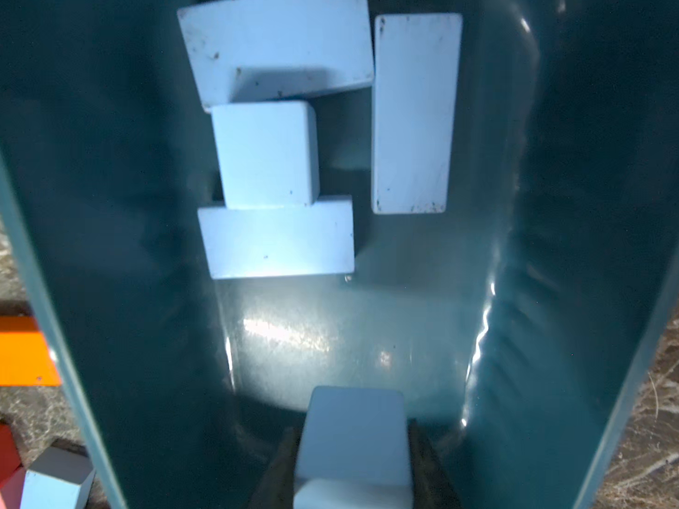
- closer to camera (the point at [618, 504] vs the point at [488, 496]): the point at [488, 496]
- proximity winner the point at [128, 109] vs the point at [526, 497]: the point at [128, 109]
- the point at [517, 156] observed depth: 126 mm
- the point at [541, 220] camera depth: 118 mm
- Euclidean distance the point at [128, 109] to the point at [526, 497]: 200 mm
